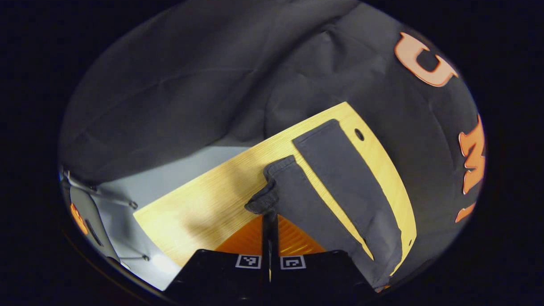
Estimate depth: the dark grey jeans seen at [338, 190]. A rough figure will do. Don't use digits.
twelve inches
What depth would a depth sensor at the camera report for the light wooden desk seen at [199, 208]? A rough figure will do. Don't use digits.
seven inches
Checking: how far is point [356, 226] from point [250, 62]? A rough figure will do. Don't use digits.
twenty-nine inches
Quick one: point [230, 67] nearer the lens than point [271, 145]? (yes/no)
no
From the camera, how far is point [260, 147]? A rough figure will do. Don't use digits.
eleven inches
